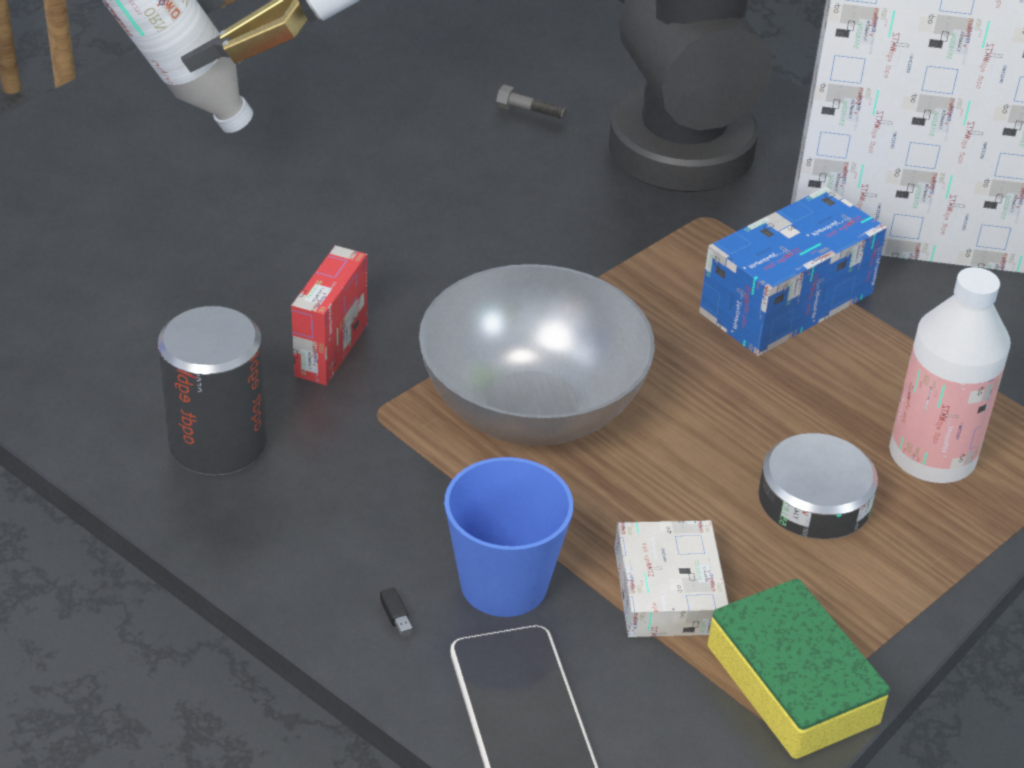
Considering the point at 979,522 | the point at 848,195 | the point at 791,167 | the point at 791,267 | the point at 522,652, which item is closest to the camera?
the point at 522,652

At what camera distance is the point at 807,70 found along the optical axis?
306.0 centimetres

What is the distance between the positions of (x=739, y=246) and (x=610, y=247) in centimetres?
14.9

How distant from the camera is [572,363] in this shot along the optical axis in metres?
1.529

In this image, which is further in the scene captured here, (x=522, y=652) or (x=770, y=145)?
(x=770, y=145)

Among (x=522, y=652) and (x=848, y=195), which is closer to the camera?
(x=522, y=652)

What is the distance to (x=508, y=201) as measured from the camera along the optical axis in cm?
170.5

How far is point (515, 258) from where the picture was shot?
1.644 m

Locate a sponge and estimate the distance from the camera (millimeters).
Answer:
(797, 667), 1270 millimeters

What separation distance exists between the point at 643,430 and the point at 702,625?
210 mm

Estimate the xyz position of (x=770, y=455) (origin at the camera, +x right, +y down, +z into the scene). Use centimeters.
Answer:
(19.3, 5.3, 142.4)

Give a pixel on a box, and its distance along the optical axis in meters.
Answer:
[669, 577], 1.338 meters

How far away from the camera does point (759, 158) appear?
177.1 cm

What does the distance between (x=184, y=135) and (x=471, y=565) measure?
635 mm

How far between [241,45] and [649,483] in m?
0.464

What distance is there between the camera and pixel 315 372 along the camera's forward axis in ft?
4.945

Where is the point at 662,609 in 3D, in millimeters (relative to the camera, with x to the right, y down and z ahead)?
(104, 155, 1315)

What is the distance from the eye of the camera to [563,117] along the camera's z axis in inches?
70.71

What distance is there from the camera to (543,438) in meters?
1.416
